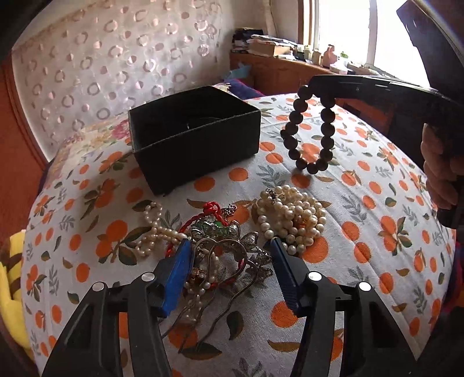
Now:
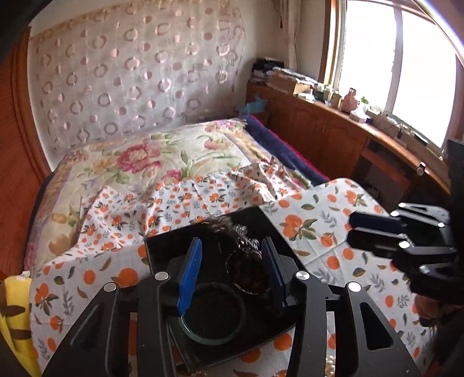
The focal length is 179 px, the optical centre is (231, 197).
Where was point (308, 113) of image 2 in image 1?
[290, 72]
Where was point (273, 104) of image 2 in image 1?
[256, 69]
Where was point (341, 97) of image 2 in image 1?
[321, 54]
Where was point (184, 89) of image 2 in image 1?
[168, 66]
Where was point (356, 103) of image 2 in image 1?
[336, 58]
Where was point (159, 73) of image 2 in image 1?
[143, 55]
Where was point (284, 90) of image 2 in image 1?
[264, 54]
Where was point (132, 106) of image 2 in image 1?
[121, 90]
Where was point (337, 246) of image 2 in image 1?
hidden
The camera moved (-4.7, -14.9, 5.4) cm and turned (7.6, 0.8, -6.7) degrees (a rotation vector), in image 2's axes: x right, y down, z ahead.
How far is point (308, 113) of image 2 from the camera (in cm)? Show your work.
Same point in image 1: (290, 72)
Lens distortion: too large to triangulate
Depth by eye ≈ 130.4 cm
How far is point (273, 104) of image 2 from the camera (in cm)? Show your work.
Same point in image 1: (256, 69)
Lens distortion: too large to triangulate
Depth by eye ≈ 163.7 cm
